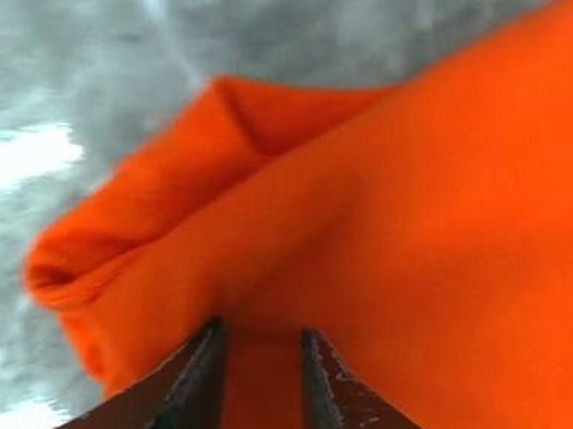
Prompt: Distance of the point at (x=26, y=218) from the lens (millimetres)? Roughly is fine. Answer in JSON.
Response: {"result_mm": 144}

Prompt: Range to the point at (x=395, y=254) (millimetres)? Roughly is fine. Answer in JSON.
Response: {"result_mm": 148}

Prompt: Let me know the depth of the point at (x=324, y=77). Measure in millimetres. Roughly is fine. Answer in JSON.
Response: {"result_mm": 157}

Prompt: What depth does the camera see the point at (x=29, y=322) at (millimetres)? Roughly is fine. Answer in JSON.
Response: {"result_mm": 147}

